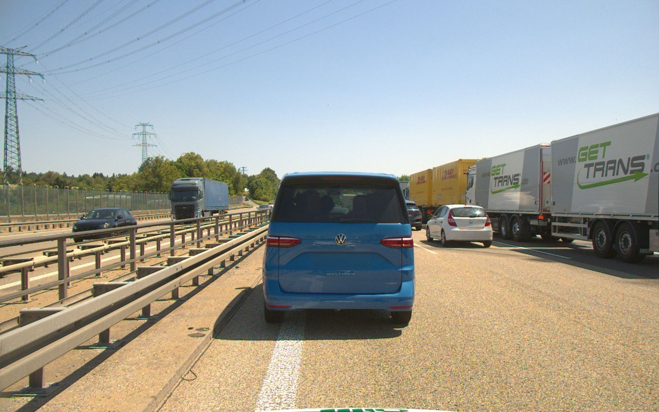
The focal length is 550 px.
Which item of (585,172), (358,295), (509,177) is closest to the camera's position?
(358,295)

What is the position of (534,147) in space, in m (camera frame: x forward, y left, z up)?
(21.45, -7.72, 2.05)

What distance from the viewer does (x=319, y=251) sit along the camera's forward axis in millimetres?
6315

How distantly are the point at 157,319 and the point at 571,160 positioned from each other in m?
15.2

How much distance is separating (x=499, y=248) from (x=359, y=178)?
14.0m

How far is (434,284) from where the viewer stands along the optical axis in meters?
10.5

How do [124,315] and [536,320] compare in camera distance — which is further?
[536,320]

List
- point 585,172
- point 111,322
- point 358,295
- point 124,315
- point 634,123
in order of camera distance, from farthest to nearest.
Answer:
point 585,172 → point 634,123 → point 358,295 → point 124,315 → point 111,322

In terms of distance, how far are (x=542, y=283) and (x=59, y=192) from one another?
48846 millimetres

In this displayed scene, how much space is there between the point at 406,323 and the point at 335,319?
111 centimetres

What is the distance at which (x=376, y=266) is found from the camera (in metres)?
6.37

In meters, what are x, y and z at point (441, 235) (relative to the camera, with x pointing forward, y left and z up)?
(20.74, -3.99, -1.16)

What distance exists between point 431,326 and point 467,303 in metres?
1.80

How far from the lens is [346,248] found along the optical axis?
632 centimetres

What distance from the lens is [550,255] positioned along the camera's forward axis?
643 inches

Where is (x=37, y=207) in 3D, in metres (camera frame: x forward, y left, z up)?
(46.18, 24.80, -0.40)

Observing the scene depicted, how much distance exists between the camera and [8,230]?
41.7 meters

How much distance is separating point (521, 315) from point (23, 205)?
45577 mm

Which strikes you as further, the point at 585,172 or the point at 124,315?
the point at 585,172

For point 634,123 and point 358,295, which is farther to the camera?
point 634,123

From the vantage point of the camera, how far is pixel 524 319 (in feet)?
24.2

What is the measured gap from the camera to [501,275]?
11.9 metres

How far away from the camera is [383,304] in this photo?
6287mm
